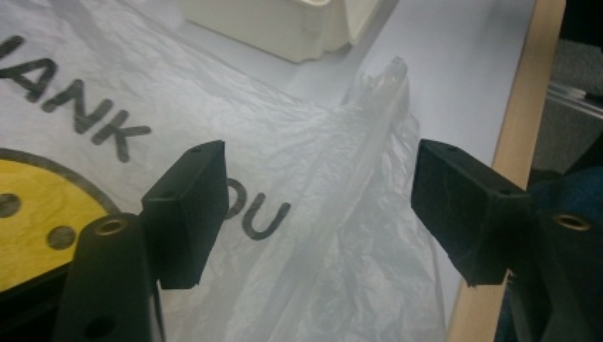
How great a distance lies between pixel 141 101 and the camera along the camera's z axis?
28.9 cm

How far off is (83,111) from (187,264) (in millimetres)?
276

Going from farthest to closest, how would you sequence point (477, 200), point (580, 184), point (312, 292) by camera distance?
1. point (580, 184)
2. point (312, 292)
3. point (477, 200)

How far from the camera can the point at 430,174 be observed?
0.321 feet

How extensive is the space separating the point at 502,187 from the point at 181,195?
7.8 centimetres

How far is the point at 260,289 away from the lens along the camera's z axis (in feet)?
0.702

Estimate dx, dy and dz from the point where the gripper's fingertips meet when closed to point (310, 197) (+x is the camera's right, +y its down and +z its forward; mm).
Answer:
(-3, 19, 136)

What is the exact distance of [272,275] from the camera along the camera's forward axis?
0.717 ft

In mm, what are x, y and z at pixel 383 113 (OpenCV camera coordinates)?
(76, -54, 288)

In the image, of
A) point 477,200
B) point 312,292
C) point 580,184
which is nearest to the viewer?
point 477,200

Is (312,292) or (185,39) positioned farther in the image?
(185,39)

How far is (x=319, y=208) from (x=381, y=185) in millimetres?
56

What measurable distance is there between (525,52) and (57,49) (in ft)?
1.627

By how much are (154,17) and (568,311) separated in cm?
41.0

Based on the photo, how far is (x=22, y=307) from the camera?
2.49 inches

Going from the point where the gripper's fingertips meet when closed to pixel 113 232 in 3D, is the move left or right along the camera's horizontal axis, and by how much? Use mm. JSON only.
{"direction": "left", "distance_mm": 53}

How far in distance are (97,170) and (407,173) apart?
258mm

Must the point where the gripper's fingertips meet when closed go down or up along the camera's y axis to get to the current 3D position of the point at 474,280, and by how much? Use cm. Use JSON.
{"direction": "down", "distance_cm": 2.6}

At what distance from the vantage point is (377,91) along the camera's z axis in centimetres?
30.0

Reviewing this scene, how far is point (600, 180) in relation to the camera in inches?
10.74

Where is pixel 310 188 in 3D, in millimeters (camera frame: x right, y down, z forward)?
(7, 14, 251)

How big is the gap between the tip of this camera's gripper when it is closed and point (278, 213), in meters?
0.135

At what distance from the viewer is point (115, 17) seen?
13.49 inches

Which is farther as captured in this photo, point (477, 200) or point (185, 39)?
point (185, 39)

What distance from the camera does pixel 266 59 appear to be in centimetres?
31.6

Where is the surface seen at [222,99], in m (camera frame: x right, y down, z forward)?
(-0.075, -0.068, 0.293)

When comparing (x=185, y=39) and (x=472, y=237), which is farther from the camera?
(x=185, y=39)
